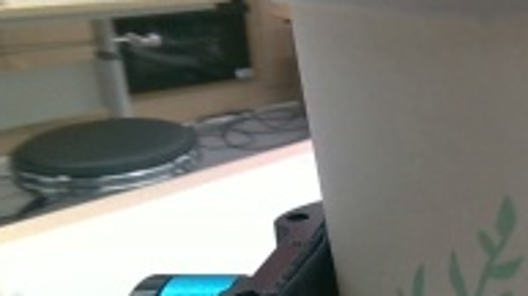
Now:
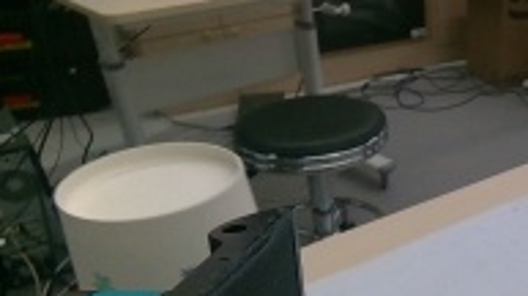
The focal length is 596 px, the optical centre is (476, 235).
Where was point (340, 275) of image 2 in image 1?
[93, 221]
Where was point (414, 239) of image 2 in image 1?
[189, 189]
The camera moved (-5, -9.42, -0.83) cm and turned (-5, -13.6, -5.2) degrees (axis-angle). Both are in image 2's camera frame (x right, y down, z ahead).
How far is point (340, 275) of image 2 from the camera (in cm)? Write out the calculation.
In image 1: (93, 221)
Lens distortion: small
Corrected for the turn = (93, 221) rotated by (5, 13.6, 5.2) degrees = (272, 148)
Disparity in y = 148 − 275 = -127 px
Pixels from centre = 148 − 235 = -87 px
Depth = (focal length × move down − pixels from centre × move ahead) ÷ disparity = (596 × (-9.42) − (-87) × (-0.83)) ÷ (-127) = (-5614.32 − 72.21) ÷ (-127) = -5686.53 ÷ (-127) = 44.8 cm
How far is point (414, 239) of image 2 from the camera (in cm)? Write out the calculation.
In image 1: (189, 189)
Lens distortion: small
Corrected for the turn = (189, 189) rotated by (5, 13.6, 5.2) degrees = (353, 124)
Disparity in y = 124 − 239 = -115 px
Pixels from centre = 124 − 235 = -111 px
Depth = (focal length × move down − pixels from centre × move ahead) ÷ disparity = (596 × (-9.42) − (-111) × (-0.83)) ÷ (-115) = (-5614.32 − 92.13) ÷ (-115) = -5706.45 ÷ (-115) = 49.6 cm
